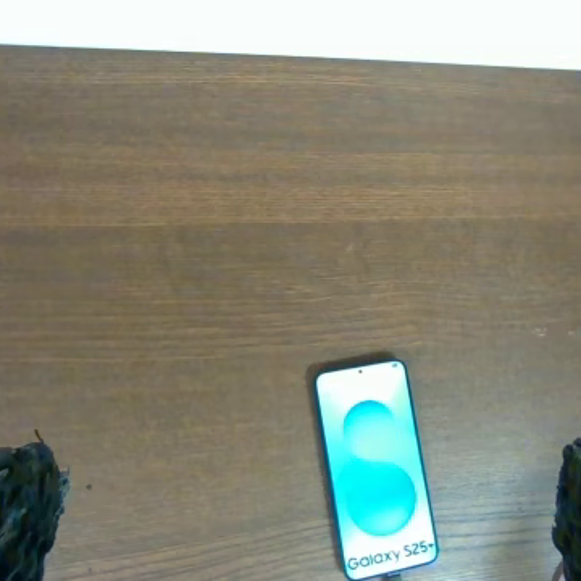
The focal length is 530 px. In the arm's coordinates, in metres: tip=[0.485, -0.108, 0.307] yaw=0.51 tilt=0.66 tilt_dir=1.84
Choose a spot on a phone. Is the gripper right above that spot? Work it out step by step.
Phone: at (367, 410)
Going straight down, the gripper lands at: (240, 410)
Error right in the picture ≈ 0.098 m
Error up in the picture ≈ 0.000 m
Picture right, in the arm's axes = (cos(yaw), sin(yaw)) = (cos(0.51), sin(0.51)) = (0.873, 0.488)
Picture up, in the arm's axes = (-sin(yaw), cos(yaw)) = (-0.488, 0.873)
Move = error right × picture right + error up × picture up = 0.098 × (0.873, 0.488) + 0.000 × (-0.488, 0.873) = (0.086, 0.048) m
New position = tip + move = (0.485, -0.108) + (0.086, 0.048) = (0.571, -0.060) m
Distance to move = √(0.086² + 0.048²) = 0.098 m
Lined up (within 0.02 m)? 0.098 ≥ 0.02, so no
